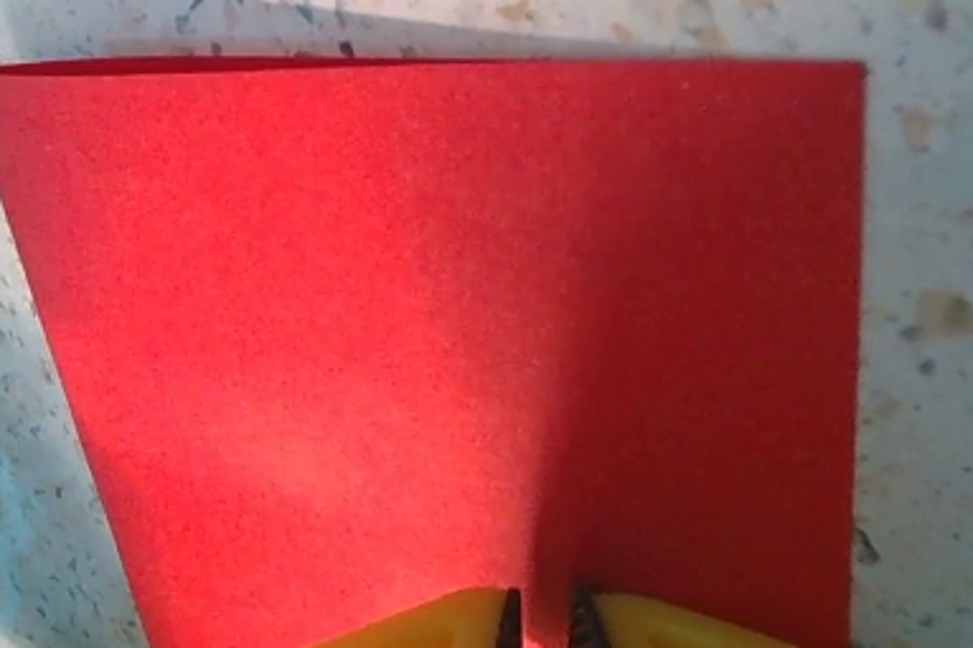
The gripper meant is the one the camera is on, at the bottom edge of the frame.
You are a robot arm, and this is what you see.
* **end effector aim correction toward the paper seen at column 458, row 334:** 1 centimetre to the left; 3 centimetres up
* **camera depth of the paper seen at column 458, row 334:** 9 centimetres
